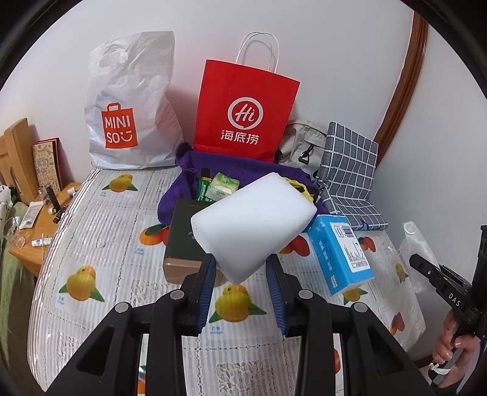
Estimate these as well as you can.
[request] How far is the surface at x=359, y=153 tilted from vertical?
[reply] ~30 deg.
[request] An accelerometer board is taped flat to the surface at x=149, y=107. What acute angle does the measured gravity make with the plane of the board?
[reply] ~12 deg.
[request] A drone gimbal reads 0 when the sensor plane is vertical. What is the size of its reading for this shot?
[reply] ~39 deg.
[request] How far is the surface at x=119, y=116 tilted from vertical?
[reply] ~0 deg.
